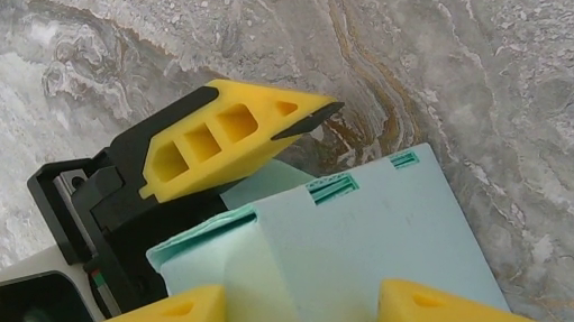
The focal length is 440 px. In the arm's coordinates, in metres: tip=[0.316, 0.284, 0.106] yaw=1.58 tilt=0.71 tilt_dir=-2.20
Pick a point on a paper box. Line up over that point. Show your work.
Paper box: pixel (386, 217)
Going straight down, the gripper lands at: (303, 304)
Gap right in the picture: about 0.002 m
Gap up in the picture: about 0.012 m
Picture right, in the arm's axes = (cos(yaw), sin(yaw)) = (cos(1.58), sin(1.58)) = (-0.009, 1.000)
Picture up, in the arm's axes = (-sin(yaw), cos(yaw)) = (-1.000, -0.009)
Move = gap right * picture right + gap up * picture up = 0.002 * (-0.009, 1.000) + 0.012 * (-1.000, -0.009) = (-0.012, 0.002) m
Goal = tip + move = (0.316, 0.284) + (-0.012, 0.002) = (0.304, 0.286) m
Distance to move = sqrt((-0.012)^2 + 0.002^2) = 0.012 m
Already lined up (within 0.02 m)? 0.012 < 0.02, so yes
